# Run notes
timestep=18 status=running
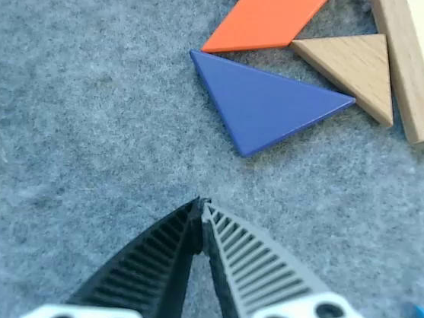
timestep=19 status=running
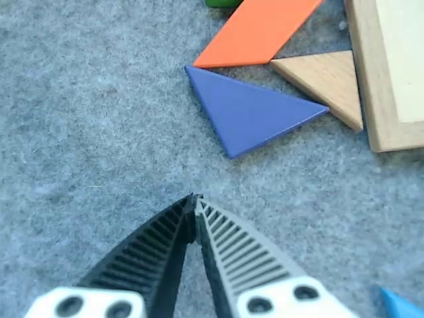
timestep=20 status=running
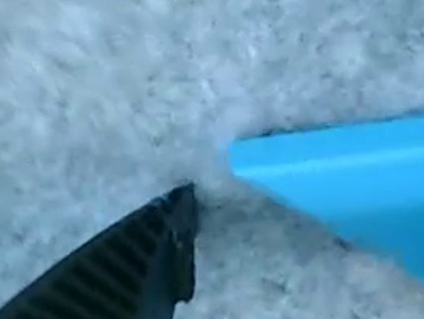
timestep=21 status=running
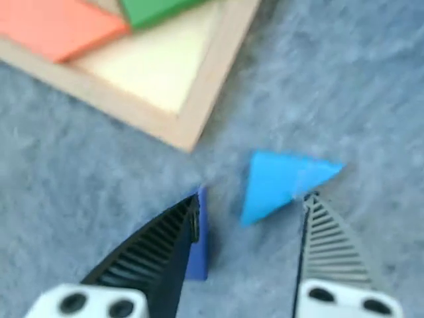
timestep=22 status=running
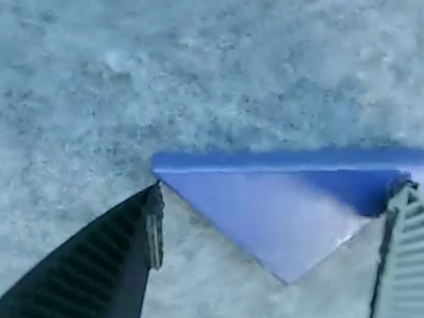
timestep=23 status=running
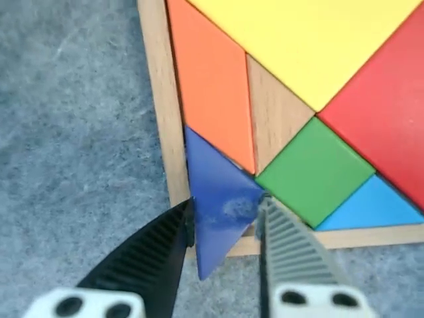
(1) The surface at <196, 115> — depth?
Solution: 12.2 cm
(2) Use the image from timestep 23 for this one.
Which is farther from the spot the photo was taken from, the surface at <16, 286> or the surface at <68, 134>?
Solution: The surface at <16, 286>
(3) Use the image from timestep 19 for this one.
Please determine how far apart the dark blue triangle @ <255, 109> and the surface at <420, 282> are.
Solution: 9.8 cm
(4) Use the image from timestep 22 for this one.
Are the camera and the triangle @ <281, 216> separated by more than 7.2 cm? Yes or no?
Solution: Yes
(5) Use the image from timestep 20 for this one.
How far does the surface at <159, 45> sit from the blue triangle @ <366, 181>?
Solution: 3.7 cm
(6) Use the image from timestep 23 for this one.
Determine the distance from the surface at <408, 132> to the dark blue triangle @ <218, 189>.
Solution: 7.8 cm
